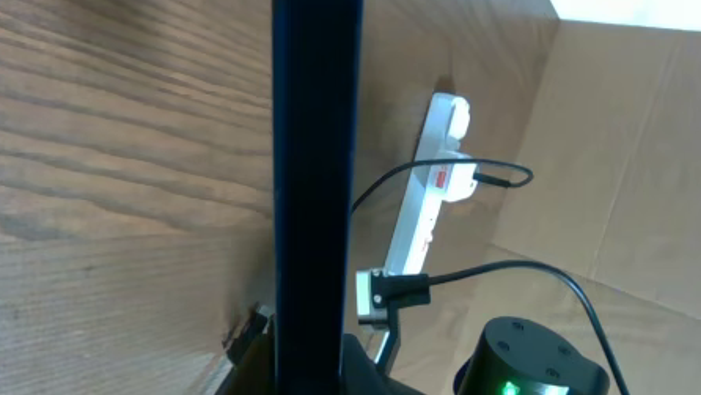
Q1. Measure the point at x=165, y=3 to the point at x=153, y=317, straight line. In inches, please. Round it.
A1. 7

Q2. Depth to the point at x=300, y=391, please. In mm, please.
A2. 74

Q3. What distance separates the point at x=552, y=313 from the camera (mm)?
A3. 902

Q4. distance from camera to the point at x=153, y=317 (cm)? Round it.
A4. 30

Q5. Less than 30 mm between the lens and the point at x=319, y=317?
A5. No

